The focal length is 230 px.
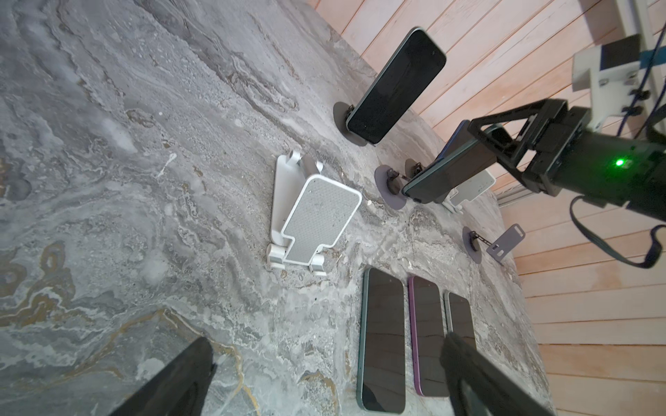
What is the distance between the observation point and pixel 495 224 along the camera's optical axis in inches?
28.67

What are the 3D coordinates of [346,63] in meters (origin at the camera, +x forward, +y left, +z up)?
(0.492, -0.041, 0.298)

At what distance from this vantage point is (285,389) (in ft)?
0.686

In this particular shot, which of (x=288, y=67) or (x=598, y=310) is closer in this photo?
(x=288, y=67)

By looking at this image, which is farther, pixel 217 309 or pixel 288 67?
pixel 288 67

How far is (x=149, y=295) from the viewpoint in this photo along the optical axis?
0.175 metres

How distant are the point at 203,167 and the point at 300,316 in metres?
0.171

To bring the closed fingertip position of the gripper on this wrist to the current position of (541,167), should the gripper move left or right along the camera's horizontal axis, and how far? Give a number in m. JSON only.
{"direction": "right", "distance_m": 0.220}

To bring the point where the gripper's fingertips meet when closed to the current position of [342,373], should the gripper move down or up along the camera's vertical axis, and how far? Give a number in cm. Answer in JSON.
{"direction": "down", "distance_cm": 10.7}

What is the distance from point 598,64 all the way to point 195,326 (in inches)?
17.52

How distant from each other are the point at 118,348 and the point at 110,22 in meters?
0.279

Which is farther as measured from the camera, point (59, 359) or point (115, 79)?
point (115, 79)

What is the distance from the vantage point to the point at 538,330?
26.03 inches

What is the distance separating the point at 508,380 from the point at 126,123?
0.294 meters

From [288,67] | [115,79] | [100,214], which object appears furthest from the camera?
[288,67]

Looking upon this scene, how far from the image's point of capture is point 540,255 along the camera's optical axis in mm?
726

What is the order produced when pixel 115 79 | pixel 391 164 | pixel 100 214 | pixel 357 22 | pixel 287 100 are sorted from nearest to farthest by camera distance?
pixel 100 214, pixel 115 79, pixel 287 100, pixel 391 164, pixel 357 22

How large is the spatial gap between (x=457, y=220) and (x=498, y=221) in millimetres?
316

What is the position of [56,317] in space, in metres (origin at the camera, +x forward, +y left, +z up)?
(0.145, 0.168, -0.059)

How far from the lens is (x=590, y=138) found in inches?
9.07

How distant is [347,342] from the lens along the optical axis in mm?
265

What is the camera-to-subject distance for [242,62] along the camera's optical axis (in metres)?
0.315

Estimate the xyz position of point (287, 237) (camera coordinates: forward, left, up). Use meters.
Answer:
(0.230, 0.038, -0.021)

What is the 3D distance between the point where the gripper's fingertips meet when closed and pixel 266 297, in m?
0.146

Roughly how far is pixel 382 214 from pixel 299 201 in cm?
21.2

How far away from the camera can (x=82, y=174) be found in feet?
0.577

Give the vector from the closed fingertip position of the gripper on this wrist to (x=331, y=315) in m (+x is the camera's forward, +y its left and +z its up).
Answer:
(0.169, -0.006, -0.056)
